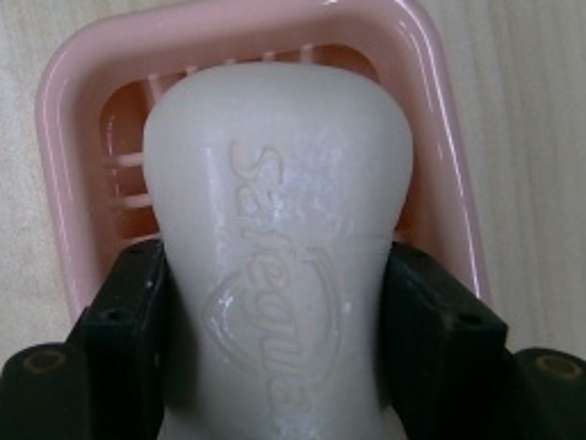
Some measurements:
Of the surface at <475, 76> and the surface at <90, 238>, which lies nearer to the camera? surface at <90, 238>
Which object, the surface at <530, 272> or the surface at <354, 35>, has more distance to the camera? surface at <530, 272>
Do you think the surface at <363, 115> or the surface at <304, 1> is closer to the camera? surface at <363, 115>
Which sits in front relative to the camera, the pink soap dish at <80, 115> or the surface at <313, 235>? surface at <313, 235>
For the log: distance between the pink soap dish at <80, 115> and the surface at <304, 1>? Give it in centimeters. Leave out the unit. 5.1
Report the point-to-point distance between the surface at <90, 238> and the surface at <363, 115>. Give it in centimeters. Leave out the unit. 5.7
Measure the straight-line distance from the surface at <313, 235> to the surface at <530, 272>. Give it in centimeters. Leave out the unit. 9.2
